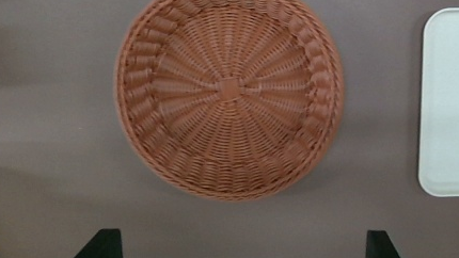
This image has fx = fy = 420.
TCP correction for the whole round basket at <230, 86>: 0.051 metres left, then 0.008 metres up
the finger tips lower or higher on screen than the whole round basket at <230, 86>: lower
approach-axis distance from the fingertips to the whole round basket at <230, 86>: 0.408 metres
